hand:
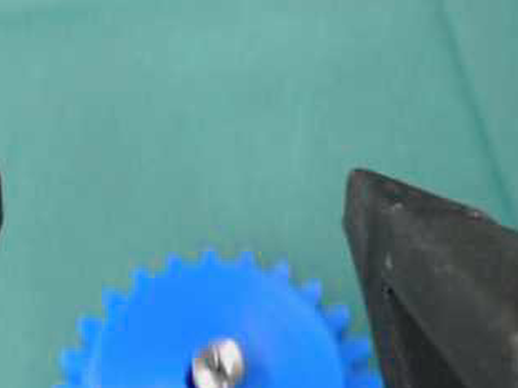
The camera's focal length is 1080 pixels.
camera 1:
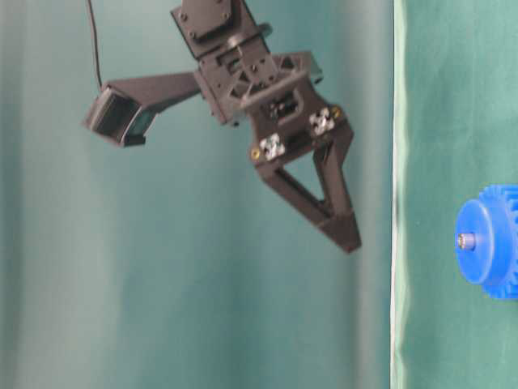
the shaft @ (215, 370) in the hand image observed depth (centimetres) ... 23.9
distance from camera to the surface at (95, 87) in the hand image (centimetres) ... 34.1
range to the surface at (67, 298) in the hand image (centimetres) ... 30.5
